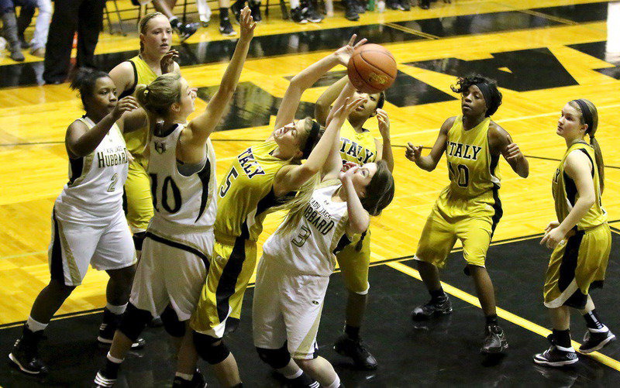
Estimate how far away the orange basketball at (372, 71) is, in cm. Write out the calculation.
Edges: (347, 68), (397, 68)
Actual span ≈ 27.8 cm
Span in the image = 397 - 347 = 50 px
Focal length ≈ 1790 px
Depth = focal length * actual span / span in the image = 1790 * 27.8 / 50 = 995.2 cm
